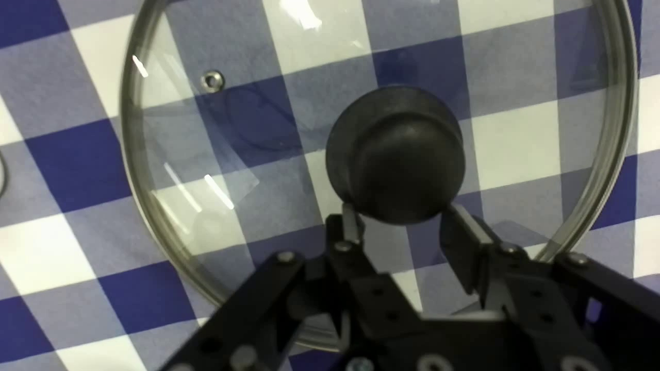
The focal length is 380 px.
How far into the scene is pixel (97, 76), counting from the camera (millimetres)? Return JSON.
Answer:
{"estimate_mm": 180}
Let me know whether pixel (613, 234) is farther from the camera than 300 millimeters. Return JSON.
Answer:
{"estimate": false}
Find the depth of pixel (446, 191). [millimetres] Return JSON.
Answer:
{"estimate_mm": 155}
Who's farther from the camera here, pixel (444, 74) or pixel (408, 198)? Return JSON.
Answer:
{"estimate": "pixel (444, 74)"}
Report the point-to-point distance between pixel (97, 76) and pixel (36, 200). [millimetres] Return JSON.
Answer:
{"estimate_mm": 77}
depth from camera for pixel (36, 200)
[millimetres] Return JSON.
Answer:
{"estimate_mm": 199}
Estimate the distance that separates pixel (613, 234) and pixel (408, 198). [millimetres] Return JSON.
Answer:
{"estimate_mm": 150}
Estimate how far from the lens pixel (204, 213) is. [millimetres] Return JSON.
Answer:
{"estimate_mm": 203}
